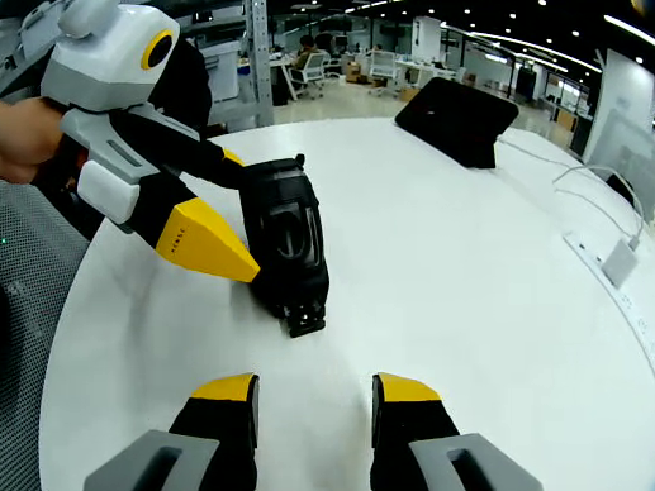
Q: ok so the spot at 289,349 and the spot at 341,28, which one is further away from the camera in this shot
A: spot at 341,28
Q: Which has the larger distance to the camera, the tape measure at 289,239 or the spot at 184,320?
A: spot at 184,320
Q: The spot at 223,368 or the spot at 204,282, which one's closer?
A: spot at 223,368
Q: Is the spot at 389,63 less than 200 centimetres away from where the picture was taken?
A: no
Q: Find the depth of the spot at 503,381. Answer in cm. Digits only.
A: 13.8
